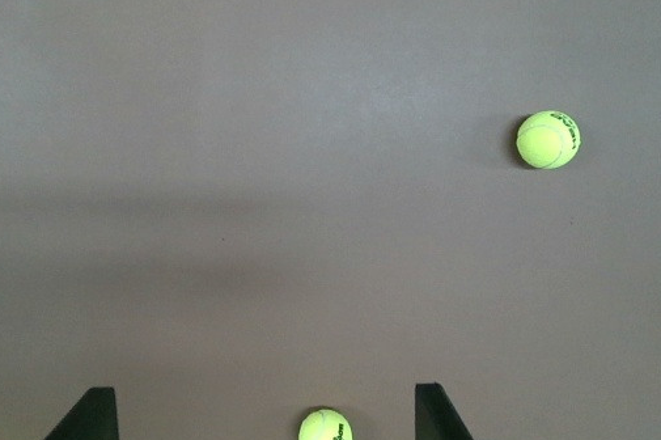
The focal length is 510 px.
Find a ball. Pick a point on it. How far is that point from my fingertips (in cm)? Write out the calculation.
Where the fingertips would meet: pixel (266, 392), depth ≈ 16.4 cm
Ball: pixel (323, 436), depth ≈ 60.9 cm
Forward = object depth − fingertip depth = 60.9 − 16.4 = 44.5 cm
Right of the fingertips ≈ 3.9 cm
Down from the fingertips ≈ 21.7 cm
Total distance = √(forward² + right² + down²) = √(44.5² + 3.9² + 21.7²) = 49.7 cm
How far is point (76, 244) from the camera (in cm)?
63.2
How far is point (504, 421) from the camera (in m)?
0.665
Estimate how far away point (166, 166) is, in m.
0.617
